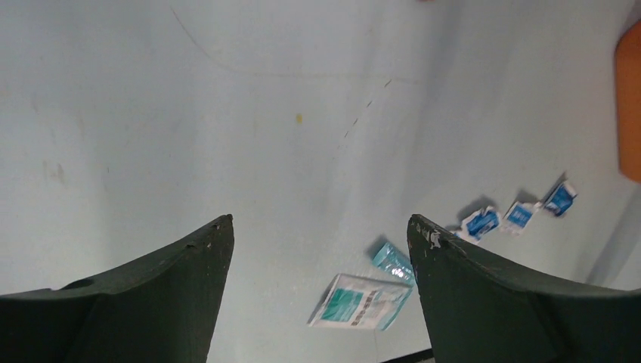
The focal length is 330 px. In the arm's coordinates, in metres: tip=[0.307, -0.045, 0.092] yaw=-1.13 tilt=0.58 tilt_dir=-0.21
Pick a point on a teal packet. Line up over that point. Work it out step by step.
Teal packet: pixel (390, 260)
Going straight down, the gripper lands at: (274, 163)
Gap right in the picture ~ 0.103 m
Gap up in the picture ~ -0.112 m
Picture right, in the arm's axes = (cos(yaw), sin(yaw)) = (cos(-1.13), sin(-1.13)) = (0.427, -0.904)
Picture up, in the arm's axes = (-sin(yaw), cos(yaw)) = (0.904, 0.427)
Move = gap right * picture right + gap up * picture up = 0.103 * (0.427, -0.904) + (-0.112) * (0.904, 0.427) = (-0.057, -0.141) m
Target = tip + move = (0.307, -0.045) + (-0.057, -0.141) = (0.250, -0.186) m
Length of the move = sqrt((-0.057)**2 + (-0.141)**2) = 0.152 m
Lined up to begin with (within 0.02 m)? 0.152 >= 0.02, so no
